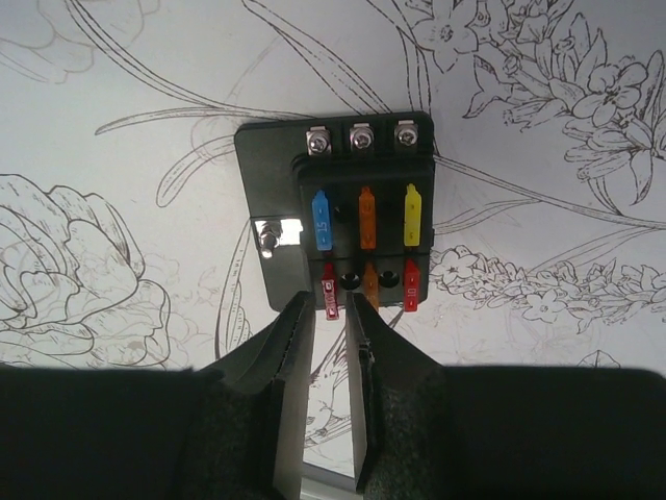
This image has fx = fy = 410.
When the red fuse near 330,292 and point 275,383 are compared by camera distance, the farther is the red fuse near 330,292.
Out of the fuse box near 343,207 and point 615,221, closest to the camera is the fuse box near 343,207.
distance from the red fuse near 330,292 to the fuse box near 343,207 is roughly 35 mm
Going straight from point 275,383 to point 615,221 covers 163 mm.
